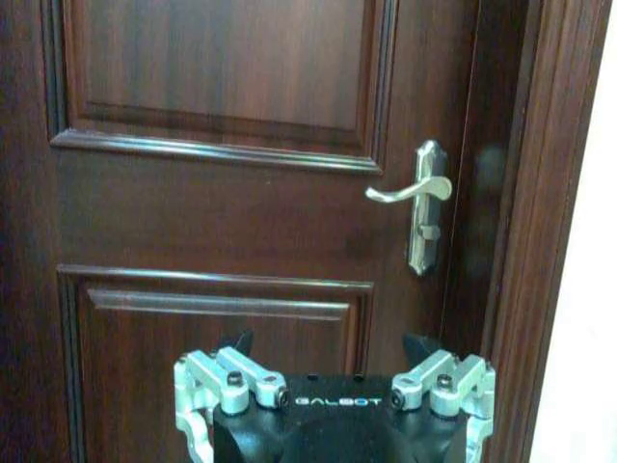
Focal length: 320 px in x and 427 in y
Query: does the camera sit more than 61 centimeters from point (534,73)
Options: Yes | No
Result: No
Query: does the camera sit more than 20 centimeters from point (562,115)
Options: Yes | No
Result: Yes
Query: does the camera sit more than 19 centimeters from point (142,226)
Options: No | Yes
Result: Yes
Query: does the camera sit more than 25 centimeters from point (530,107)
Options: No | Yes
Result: Yes
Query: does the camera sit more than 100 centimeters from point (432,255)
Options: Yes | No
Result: No
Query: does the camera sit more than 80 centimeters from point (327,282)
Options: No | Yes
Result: No
